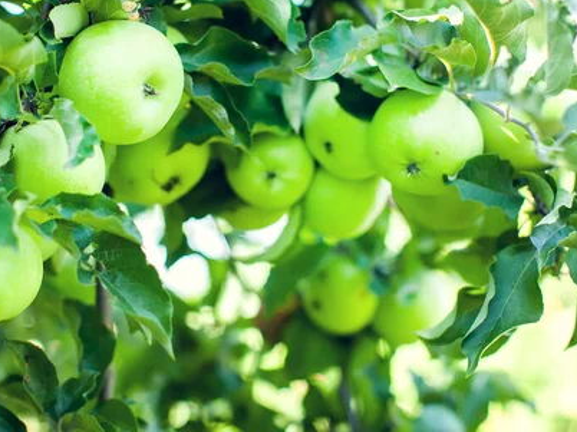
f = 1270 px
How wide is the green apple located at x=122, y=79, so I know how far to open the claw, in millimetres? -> 72 millimetres
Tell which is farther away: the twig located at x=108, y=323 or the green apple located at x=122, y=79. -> The twig
